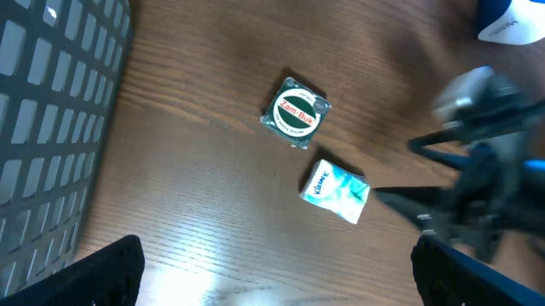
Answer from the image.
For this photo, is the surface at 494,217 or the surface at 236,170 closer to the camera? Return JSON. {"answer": "surface at 494,217"}
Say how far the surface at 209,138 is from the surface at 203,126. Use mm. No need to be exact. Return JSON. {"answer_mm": 16}
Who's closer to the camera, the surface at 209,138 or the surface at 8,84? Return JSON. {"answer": "surface at 8,84"}
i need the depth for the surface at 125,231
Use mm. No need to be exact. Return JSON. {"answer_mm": 324}
